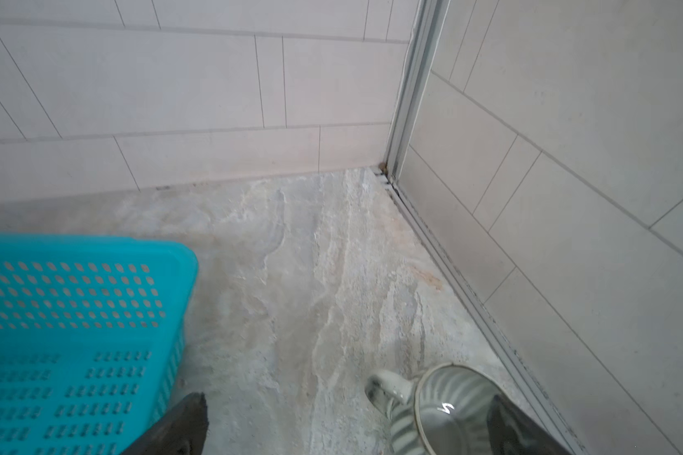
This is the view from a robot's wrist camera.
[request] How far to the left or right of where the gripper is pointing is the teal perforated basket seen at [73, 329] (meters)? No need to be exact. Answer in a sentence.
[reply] For the fingers to line up with the teal perforated basket seen at [73, 329], the hand should shift 0.27 m left.
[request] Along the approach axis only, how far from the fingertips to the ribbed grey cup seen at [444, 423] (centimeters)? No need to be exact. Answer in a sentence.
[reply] Along the gripper's pointing direction, the ribbed grey cup seen at [444, 423] lies ahead of the fingertips by 10 cm.
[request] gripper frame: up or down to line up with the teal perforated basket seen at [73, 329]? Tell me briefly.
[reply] Go down.
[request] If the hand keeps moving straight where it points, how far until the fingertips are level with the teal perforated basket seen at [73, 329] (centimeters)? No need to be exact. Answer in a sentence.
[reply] Depth-wise, along the approach, the teal perforated basket seen at [73, 329] lies in front of the fingers by 15 cm.
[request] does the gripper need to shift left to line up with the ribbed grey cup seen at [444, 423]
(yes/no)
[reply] no
